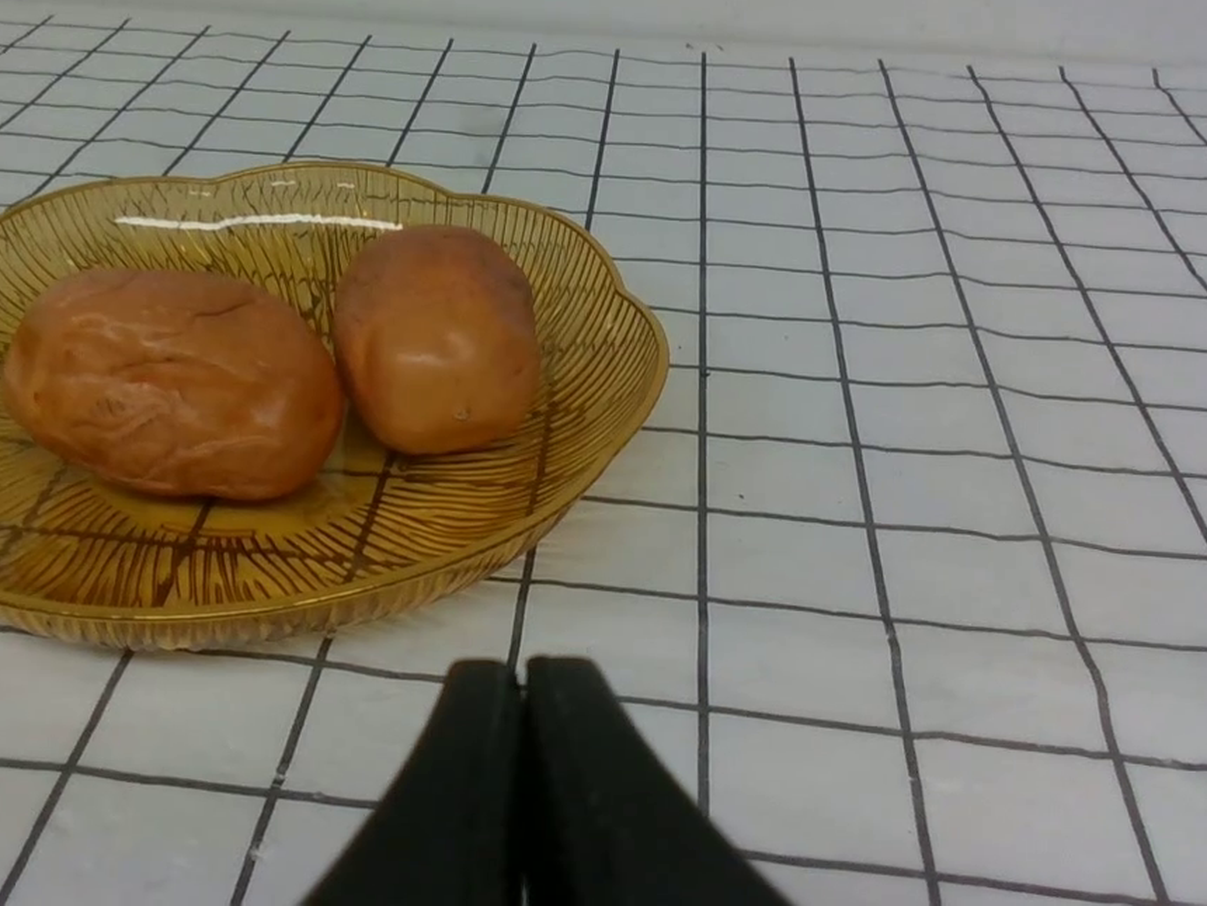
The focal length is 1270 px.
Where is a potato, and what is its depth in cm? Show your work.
Position in the image: (170, 370)
Opposite edges: (3, 374), (343, 393)
Apparent span = √((343 - 3)² + (393 - 374)²) = 341 px
Real span ≈ 9.3 cm
Depth = focal length · real span / apparent span = 1270 · 9.3 / 341 = 34.6 cm
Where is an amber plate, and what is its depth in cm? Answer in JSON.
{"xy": [101, 566], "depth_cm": 35.1}
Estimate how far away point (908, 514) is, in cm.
37.6
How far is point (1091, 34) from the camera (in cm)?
69.4
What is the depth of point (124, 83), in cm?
65.8
